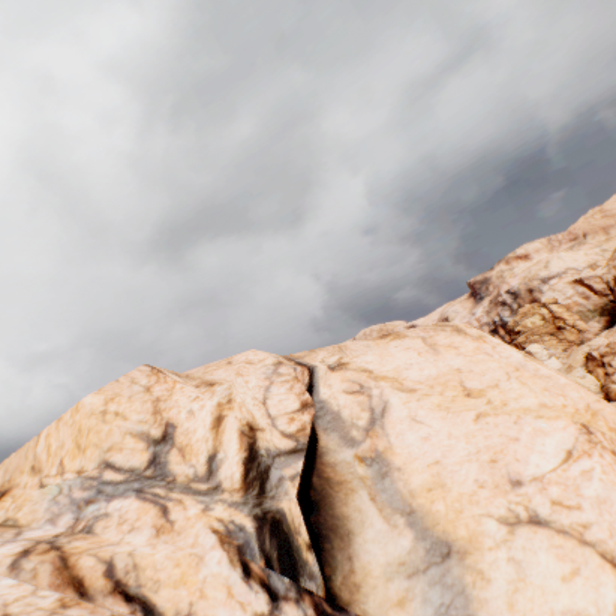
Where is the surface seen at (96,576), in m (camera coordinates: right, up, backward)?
(-2.46, -3.14, -5.15)

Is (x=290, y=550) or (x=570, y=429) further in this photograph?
(x=570, y=429)

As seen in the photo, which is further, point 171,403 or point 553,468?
point 553,468

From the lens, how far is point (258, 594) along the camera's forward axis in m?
5.73

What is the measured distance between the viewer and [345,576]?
7774 mm

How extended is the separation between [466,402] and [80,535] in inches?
346

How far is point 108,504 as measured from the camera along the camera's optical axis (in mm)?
6785

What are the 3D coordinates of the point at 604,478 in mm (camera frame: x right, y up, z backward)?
(5897, -3500, -9866)

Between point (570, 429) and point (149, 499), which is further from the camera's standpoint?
point (570, 429)

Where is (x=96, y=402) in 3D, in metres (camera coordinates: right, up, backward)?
(-3.89, -1.78, -8.40)

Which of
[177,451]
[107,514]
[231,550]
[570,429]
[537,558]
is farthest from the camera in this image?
[570,429]

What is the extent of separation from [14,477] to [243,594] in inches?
220

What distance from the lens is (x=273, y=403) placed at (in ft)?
31.9

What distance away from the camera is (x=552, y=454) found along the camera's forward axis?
405 inches

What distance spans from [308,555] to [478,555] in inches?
127

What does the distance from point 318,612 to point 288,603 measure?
43 centimetres

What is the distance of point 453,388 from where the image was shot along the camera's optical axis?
1197cm

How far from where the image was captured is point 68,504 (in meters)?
6.74

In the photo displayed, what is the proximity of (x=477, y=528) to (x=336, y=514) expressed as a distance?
2.55 metres

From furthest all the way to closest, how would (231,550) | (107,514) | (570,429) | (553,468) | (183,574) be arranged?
(570,429), (553,468), (107,514), (231,550), (183,574)

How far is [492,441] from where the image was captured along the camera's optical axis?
10522mm

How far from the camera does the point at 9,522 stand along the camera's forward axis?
636 centimetres

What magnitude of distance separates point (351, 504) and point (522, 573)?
304 centimetres
